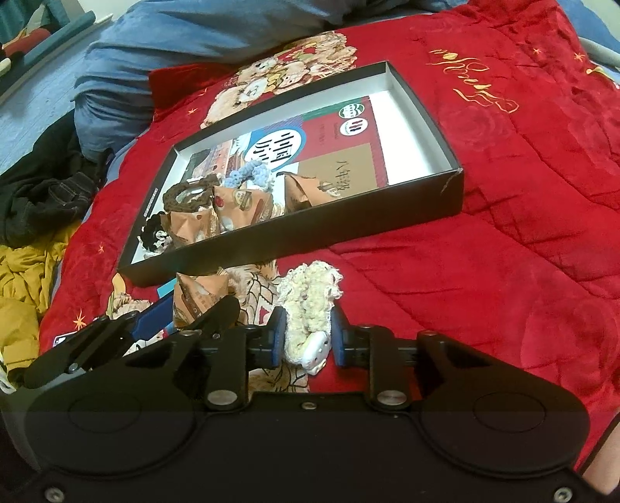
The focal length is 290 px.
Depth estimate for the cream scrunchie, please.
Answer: 150 mm.
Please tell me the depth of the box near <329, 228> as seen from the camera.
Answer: 201 mm.
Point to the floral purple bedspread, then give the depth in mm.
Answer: I can't tell, because I don't see any floral purple bedspread.
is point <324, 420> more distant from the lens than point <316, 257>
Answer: No.
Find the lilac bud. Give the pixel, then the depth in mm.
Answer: I can't tell, because I don't see any lilac bud.
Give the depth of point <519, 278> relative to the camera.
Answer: 144 mm.
